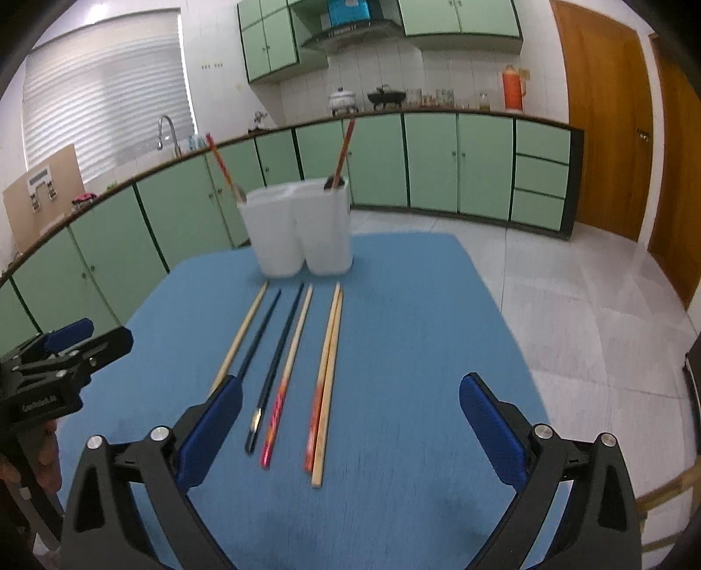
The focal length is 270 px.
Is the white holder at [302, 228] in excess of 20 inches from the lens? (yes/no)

No.

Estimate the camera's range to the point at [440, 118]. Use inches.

Approx. 53.2 inches.

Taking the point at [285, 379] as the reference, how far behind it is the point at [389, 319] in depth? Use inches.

Approx. 2.1 inches.

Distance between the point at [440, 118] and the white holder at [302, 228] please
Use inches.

Approx. 62.2 inches.

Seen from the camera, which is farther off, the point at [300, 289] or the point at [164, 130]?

The point at [164, 130].

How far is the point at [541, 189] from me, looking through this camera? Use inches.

Approx. 50.3 inches.

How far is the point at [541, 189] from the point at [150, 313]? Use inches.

Approx. 76.0 inches.

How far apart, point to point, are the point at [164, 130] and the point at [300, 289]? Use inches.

Approx. 81.0 inches.

